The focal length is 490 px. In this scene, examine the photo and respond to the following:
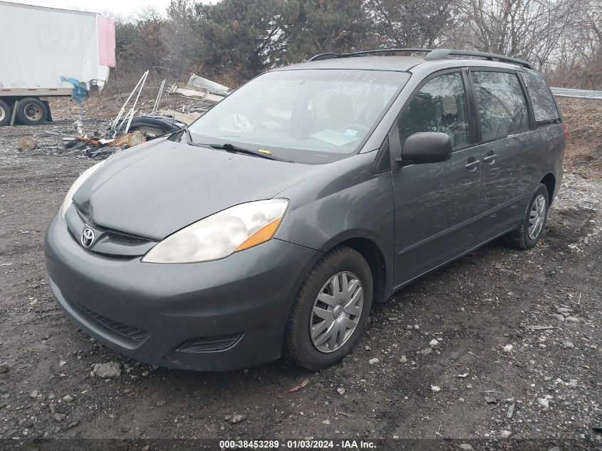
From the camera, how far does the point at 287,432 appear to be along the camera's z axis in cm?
237

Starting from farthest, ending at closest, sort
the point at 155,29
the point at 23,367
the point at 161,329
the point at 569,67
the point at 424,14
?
the point at 155,29
the point at 424,14
the point at 569,67
the point at 23,367
the point at 161,329

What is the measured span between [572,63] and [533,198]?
13.0 meters

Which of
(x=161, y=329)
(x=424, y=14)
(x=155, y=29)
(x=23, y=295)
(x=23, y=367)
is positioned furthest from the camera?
(x=155, y=29)

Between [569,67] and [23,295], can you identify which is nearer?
[23,295]

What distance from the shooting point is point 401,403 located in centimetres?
261

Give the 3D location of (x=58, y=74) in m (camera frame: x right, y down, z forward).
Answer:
(-8.35, -5.20, 16.92)

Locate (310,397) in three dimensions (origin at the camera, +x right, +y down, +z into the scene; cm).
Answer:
(5, 92, 263)

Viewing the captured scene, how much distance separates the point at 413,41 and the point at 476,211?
1877 cm

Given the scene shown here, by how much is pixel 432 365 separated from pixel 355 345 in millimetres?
476

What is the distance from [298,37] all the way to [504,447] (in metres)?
21.0

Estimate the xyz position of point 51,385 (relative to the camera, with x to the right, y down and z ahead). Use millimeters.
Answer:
(-1339, 861, 2637)

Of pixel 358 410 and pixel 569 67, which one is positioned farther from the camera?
pixel 569 67

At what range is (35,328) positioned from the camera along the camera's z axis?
3.18 m

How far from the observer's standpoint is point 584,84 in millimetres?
13844

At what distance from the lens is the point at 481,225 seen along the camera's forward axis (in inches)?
156

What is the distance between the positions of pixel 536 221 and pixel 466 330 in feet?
6.75

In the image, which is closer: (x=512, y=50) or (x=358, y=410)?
(x=358, y=410)

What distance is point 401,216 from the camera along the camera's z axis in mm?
3068

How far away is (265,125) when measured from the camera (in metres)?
3.49

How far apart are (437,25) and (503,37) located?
4.78 metres

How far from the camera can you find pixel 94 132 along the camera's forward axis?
12.8m

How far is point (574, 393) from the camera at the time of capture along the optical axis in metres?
2.74
